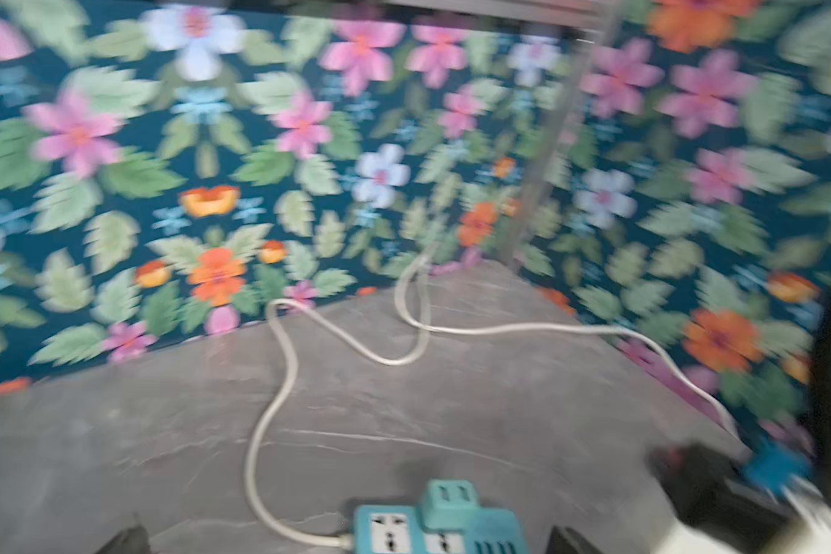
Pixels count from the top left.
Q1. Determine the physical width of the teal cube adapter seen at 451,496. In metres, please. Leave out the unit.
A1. 0.051

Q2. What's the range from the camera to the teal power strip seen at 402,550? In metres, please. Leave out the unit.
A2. 0.365

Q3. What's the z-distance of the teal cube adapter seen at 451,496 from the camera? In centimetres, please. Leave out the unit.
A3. 36.4

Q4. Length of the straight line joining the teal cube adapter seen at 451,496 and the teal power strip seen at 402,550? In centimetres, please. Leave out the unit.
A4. 6.3

